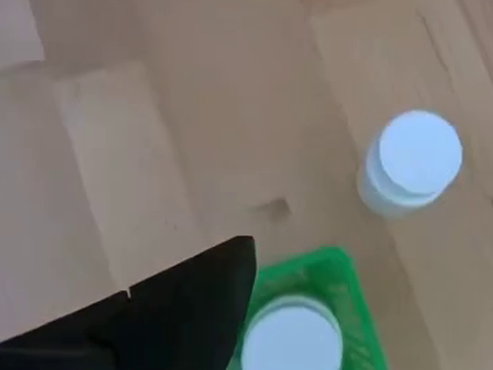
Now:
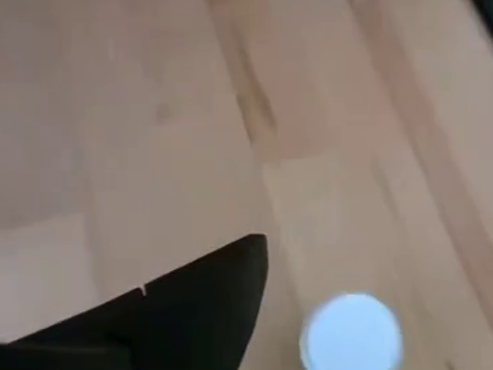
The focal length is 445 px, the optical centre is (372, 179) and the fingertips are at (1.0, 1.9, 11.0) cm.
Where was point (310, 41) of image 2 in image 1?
out of view
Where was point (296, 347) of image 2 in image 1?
[351, 179]
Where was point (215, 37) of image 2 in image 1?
out of view
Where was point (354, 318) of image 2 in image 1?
[422, 130]
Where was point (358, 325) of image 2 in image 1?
[426, 135]
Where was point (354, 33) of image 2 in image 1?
out of view
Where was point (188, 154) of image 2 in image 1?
[236, 5]
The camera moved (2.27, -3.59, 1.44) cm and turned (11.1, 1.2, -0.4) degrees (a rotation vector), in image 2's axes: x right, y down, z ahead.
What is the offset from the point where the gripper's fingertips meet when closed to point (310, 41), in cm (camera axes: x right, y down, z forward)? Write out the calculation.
Same point in image 1: out of view, so can't triangulate
Depth ~ 29.7 cm
Right of the camera = (x - centre x) * depth / focal length = (310 - 372) * 29.7 / 445 = -4.1 cm
Down from the camera = (y - centre y) * depth / focal length = (41 - 179) * 29.7 / 445 = -9.2 cm
Offset = (right, down, depth) - fingertips = (-4.1, -9.2, 29.7) - (1.0, 1.9, 11.0) = (-5.1, -11.1, 18.7) cm
Between the fingers? no
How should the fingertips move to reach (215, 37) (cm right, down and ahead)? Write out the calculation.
Same point in image 1: out of view, so can't triangulate
Depth ~ 28.7 cm
Right of the camera = (x - centre x) * depth / focal length = (215 - 372) * 28.7 / 445 = -10.1 cm
Down from the camera = (y - centre y) * depth / focal length = (37 - 179) * 28.7 / 445 = -9.2 cm
Offset = (right, down, depth) - fingertips = (-10.1, -9.2, 28.7) - (1.0, 1.9, 11.0) = (-11.1, -11.1, 17.7) cm
Between the fingers? no
